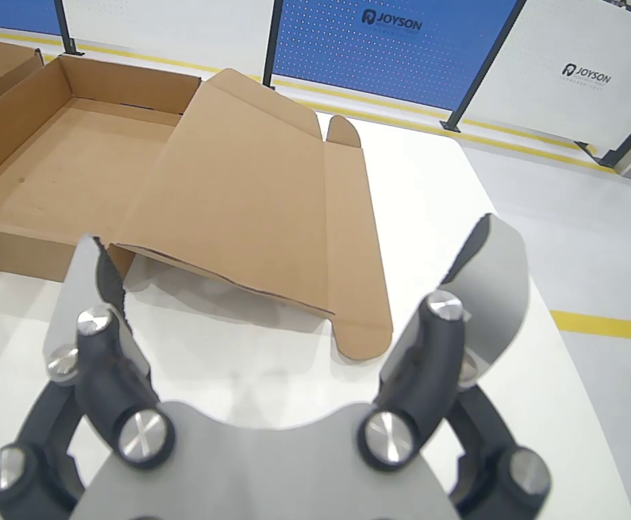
depth of pixel (85, 249) - 9 centimetres
straight-line distance pixel (519, 355) to pixel (199, 71) - 252 centimetres
pixel (621, 72) vs pixel (519, 355) farther - pixel (621, 72)
pixel (479, 424) depth from viewpoint - 8 centimetres
pixel (199, 71) range from camera - 212 centimetres
straight-line distance pixel (85, 249) to pixel (403, 97) - 269 centimetres
camera-to-pixel (573, 109) distance - 241 centimetres
real distance pixel (573, 109) to pixel (479, 424) - 318 centimetres
